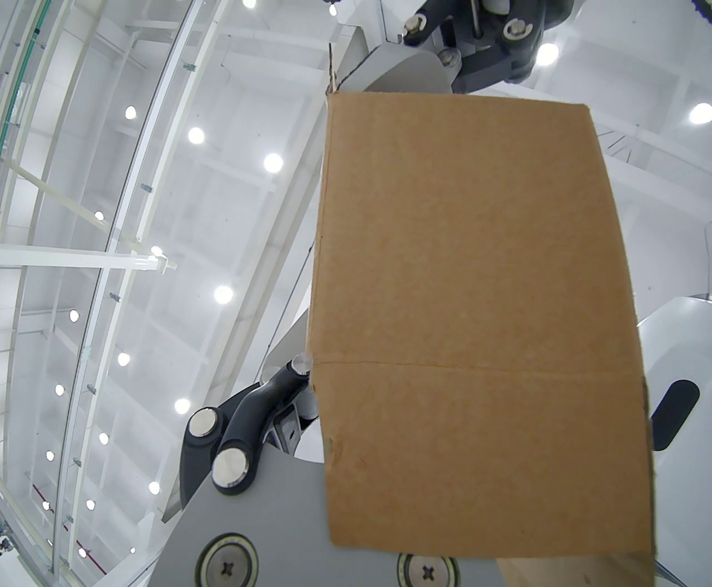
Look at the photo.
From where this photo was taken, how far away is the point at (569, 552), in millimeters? Looks like 47 millimetres.
